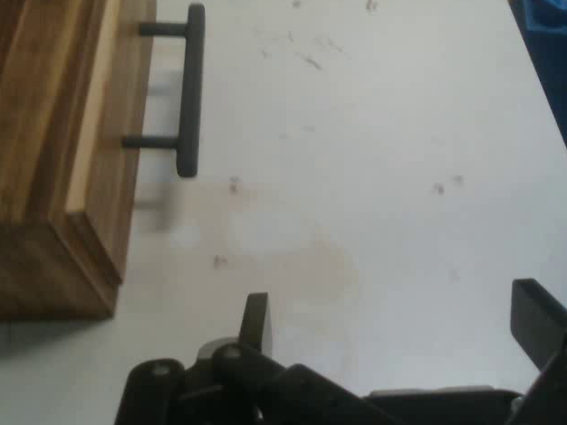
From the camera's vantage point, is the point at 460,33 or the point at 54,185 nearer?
the point at 54,185

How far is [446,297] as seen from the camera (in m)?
0.423

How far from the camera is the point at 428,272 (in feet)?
1.421

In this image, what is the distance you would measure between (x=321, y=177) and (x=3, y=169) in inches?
9.98

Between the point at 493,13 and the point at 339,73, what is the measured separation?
0.198 metres

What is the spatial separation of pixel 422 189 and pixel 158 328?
0.248 meters

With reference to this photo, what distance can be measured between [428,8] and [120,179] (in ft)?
1.289

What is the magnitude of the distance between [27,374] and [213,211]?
7.06 inches

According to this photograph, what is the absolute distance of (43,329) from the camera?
400 mm

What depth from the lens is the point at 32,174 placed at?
0.311 m

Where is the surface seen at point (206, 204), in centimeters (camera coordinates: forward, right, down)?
(46.0, -6.5, -0.6)

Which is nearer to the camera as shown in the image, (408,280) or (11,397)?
(11,397)

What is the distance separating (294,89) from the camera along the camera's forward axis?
1.742 ft

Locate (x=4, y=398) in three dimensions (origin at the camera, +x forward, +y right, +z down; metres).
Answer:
(0.374, -0.188, 0.126)

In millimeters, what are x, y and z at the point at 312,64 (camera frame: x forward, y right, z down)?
(549, 29, -149)

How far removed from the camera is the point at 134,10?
1.493 ft

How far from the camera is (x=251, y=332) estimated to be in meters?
0.148

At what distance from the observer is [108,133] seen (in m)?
0.368

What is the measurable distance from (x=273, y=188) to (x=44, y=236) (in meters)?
0.207

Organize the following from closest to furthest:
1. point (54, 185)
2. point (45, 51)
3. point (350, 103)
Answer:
point (54, 185)
point (45, 51)
point (350, 103)

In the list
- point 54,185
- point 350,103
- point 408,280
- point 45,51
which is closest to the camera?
point 54,185

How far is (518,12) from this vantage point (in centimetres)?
66.8

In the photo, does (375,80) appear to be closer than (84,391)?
No
